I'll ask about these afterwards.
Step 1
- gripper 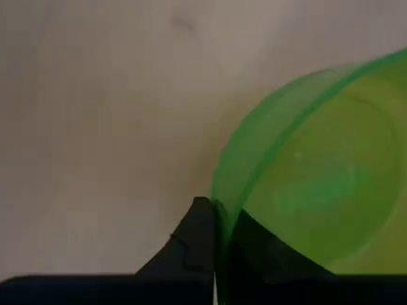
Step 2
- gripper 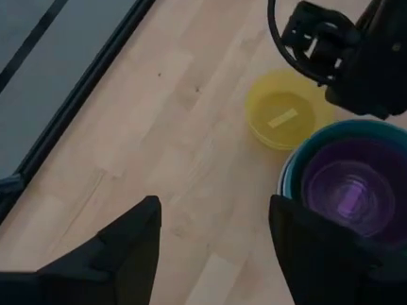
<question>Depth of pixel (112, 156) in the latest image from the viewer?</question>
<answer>about 46.9 centimeters</answer>
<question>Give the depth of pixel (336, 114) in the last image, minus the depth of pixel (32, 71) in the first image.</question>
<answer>33.9 centimeters</answer>
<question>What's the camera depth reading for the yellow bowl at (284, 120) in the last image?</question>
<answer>about 46.4 centimeters</answer>
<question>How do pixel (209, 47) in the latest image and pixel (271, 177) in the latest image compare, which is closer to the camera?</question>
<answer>pixel (271, 177) in the latest image</answer>
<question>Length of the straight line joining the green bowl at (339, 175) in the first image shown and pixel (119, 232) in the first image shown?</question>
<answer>about 10.5 centimeters</answer>
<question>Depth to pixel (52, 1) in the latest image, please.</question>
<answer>about 157.6 centimeters</answer>
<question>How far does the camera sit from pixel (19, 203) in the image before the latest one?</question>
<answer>about 12.5 centimeters</answer>
